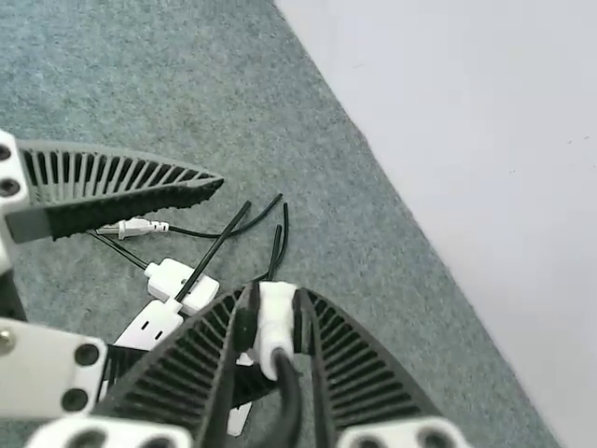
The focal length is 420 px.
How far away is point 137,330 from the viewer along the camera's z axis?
0.30 m

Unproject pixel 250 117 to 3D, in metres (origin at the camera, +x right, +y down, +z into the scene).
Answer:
(-0.058, -0.110, 0.428)

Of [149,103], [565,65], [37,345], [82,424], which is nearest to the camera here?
[82,424]

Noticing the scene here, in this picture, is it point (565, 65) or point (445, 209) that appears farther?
point (445, 209)

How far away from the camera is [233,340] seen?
0.11 metres

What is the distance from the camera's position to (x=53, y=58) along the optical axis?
37.4 cm

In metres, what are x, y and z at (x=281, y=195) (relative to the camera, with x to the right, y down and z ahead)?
(-0.025, -0.028, 0.406)

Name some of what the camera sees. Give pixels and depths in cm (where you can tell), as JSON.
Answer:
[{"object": "held plug", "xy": [274, 327], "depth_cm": 11.5}, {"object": "cord", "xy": [284, 393]}]

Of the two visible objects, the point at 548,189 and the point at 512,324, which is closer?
the point at 548,189

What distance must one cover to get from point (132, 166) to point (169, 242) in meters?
0.21

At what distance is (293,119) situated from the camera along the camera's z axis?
0.45 m

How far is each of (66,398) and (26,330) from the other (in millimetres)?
19

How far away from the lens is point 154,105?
0.39m

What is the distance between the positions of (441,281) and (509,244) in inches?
3.15

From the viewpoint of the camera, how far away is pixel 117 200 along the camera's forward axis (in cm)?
14.1

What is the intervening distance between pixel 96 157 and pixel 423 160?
0.34 m

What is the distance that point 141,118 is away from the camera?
382 mm

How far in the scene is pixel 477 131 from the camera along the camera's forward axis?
0.37 m
